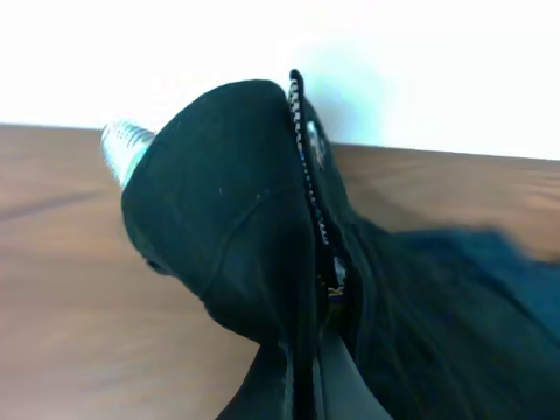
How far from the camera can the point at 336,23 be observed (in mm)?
224

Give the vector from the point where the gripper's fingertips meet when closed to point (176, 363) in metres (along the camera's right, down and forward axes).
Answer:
(-0.082, 0.080, 0.192)

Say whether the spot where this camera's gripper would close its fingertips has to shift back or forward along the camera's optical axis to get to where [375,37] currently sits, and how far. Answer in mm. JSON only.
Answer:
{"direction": "forward", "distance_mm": 138}

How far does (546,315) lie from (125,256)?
383 mm

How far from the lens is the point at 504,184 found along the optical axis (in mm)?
390

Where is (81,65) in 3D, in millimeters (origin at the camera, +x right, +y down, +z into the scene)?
(-132, -96, 257)

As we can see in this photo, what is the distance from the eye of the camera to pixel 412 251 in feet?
1.138

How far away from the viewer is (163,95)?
0.939 feet

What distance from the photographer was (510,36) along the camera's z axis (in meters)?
0.232

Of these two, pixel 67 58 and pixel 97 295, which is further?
pixel 97 295

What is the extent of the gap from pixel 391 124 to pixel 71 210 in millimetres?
281

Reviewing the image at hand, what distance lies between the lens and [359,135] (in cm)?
35.9

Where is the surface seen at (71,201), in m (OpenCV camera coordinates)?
(-0.170, -0.007, 0.319)

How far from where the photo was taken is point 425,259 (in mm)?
346

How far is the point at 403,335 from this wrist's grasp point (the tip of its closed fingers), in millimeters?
239

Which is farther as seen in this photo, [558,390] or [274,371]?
[558,390]

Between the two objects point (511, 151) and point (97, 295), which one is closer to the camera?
point (97, 295)

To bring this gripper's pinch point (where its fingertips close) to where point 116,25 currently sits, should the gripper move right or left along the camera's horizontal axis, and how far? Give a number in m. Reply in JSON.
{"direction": "left", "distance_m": 0.101}

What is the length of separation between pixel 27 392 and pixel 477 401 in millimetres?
334

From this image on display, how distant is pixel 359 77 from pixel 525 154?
0.811 feet

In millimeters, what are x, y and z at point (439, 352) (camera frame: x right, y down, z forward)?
(131, 117, 302)

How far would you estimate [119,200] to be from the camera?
0.325 meters

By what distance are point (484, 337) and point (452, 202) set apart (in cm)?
13.1

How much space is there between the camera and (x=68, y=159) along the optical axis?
33.0cm

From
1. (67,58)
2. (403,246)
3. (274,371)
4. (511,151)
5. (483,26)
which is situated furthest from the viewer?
(511,151)

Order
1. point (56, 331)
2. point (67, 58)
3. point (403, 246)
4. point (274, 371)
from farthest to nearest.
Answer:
point (403, 246)
point (56, 331)
point (67, 58)
point (274, 371)

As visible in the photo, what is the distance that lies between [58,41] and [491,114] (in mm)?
331
